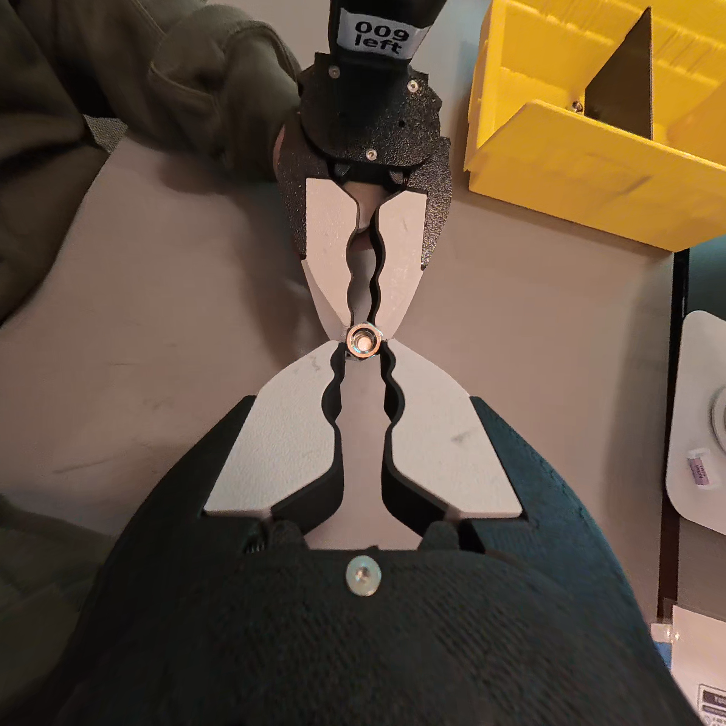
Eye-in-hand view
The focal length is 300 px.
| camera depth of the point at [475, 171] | 297 mm |
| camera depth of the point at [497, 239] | 320 mm |
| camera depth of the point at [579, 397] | 299 mm |
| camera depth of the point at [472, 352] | 290 mm |
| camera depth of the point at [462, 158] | 334 mm |
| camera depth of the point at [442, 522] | 61 mm |
